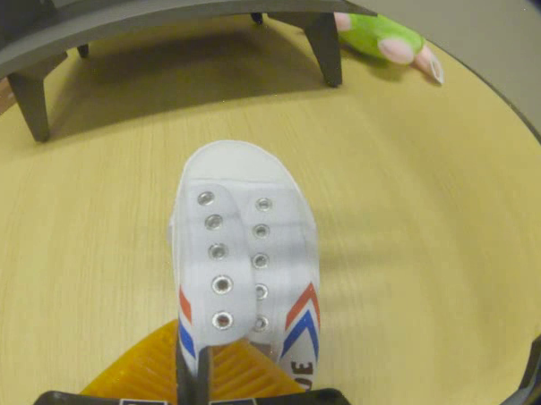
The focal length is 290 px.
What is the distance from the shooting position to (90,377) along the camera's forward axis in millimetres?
120

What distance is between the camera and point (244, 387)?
8.5 cm

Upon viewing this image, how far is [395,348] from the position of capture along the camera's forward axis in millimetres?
159

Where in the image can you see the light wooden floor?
(33, 258)

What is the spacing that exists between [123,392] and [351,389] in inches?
5.53

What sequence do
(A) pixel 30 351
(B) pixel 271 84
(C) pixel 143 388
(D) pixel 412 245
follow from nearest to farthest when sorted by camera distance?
(C) pixel 143 388 → (A) pixel 30 351 → (D) pixel 412 245 → (B) pixel 271 84

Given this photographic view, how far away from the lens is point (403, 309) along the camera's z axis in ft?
0.577

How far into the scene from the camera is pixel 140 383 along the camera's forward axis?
7.8 centimetres

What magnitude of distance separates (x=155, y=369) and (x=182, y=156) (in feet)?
0.635

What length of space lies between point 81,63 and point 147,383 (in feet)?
1.698

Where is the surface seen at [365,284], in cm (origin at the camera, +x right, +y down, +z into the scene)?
(7.0, 6.2, 18.5)

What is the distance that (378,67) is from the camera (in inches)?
15.53

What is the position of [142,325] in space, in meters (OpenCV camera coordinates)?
(-0.074, 0.089, 0.150)

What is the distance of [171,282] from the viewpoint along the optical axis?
0.170 meters

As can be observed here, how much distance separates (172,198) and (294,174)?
99 millimetres

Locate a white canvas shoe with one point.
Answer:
(244, 240)

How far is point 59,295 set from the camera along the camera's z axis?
0.149 m

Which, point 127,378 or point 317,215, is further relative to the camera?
point 317,215

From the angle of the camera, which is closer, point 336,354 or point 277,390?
point 277,390
